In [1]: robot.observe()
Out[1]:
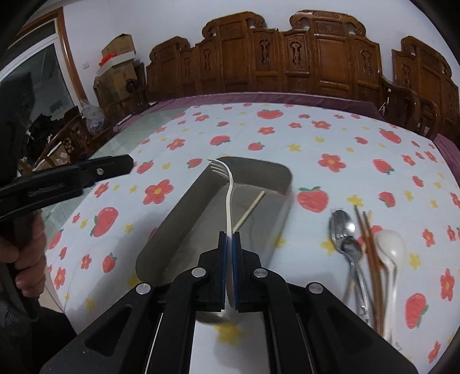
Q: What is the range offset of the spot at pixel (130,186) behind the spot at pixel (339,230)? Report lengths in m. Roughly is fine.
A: 0.18 m
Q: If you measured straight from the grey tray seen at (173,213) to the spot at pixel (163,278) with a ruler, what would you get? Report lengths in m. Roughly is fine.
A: 0.09 m
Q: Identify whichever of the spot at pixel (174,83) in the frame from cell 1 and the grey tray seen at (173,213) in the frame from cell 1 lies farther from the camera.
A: the spot at pixel (174,83) in the frame from cell 1
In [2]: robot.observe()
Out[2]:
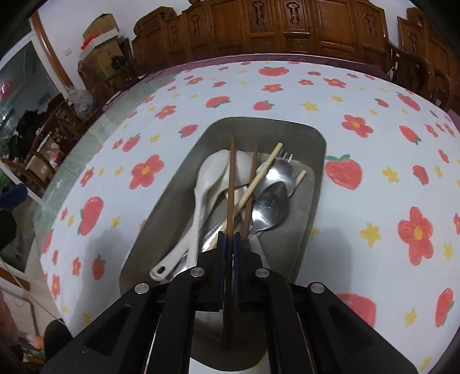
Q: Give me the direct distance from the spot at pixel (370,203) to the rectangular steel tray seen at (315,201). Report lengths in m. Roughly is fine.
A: 0.07 m
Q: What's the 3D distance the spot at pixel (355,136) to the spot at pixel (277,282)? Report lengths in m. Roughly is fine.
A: 0.24 m
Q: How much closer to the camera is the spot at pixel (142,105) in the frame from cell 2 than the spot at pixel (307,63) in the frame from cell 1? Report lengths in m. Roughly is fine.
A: 0.38 m
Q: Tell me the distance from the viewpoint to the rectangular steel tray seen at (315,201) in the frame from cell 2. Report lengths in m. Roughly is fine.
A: 0.16 m
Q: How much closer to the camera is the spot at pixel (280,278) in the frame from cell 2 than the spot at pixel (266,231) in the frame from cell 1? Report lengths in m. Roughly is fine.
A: 0.15 m
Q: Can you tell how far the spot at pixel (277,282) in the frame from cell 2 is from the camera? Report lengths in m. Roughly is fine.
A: 0.07 m
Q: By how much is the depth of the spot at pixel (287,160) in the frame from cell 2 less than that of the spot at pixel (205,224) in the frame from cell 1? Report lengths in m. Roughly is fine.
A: 0.06 m
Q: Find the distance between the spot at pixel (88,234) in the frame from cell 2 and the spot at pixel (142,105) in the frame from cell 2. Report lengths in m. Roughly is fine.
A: 0.42 m
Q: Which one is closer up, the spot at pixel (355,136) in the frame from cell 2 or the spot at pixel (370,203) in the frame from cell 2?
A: the spot at pixel (370,203) in the frame from cell 2
